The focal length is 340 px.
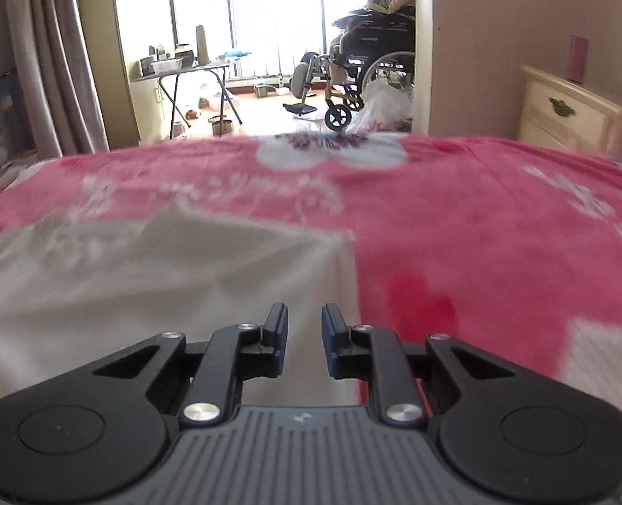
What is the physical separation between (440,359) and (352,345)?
0.030m

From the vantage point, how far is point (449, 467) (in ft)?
0.154

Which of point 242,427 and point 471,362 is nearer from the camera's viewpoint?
point 242,427

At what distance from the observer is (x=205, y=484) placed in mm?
43

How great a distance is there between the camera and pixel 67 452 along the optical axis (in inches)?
1.63

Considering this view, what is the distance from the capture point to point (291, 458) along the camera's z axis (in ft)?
0.165

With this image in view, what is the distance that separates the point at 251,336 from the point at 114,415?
0.051 metres

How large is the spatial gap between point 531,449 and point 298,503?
4.2 cm

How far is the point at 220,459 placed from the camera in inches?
1.92

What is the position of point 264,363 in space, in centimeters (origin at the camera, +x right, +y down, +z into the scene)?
(-1.4, 3.3, 9.7)

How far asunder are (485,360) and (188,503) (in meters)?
0.076

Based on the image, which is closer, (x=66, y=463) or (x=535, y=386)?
(x=66, y=463)

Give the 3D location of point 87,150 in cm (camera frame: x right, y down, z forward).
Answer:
(-105.7, -47.6, 132.5)

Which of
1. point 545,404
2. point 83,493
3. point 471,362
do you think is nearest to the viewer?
point 83,493

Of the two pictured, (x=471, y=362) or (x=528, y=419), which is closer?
(x=528, y=419)

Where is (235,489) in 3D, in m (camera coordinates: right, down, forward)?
(-0.011, 0.036, 0.043)

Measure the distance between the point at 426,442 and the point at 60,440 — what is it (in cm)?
6.7

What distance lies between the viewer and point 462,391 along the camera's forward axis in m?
0.066

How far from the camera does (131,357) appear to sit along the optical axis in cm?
7.9

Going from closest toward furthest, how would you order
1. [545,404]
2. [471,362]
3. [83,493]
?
[83,493]
[545,404]
[471,362]

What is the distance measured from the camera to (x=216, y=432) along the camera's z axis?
55 mm

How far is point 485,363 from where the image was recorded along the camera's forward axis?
0.078m

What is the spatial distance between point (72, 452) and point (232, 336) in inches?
2.26
